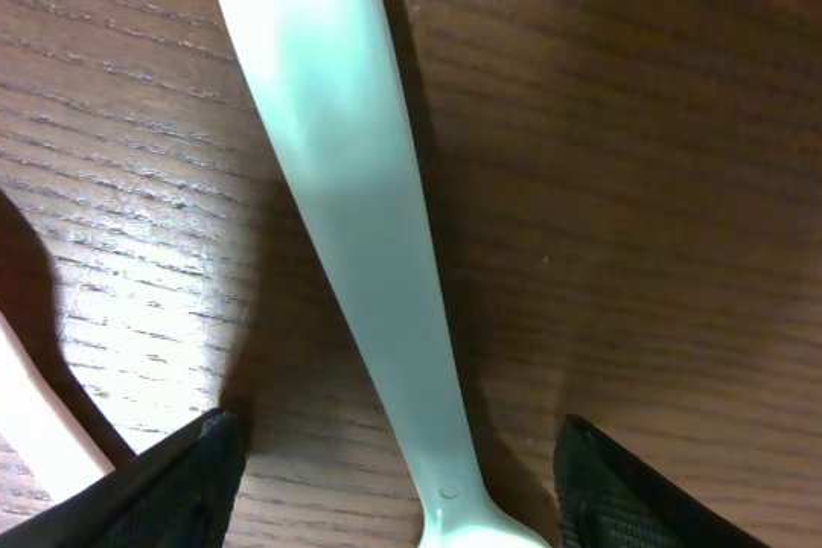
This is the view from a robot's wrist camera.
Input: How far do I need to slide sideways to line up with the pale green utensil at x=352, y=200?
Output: Left: 0.2 inches.
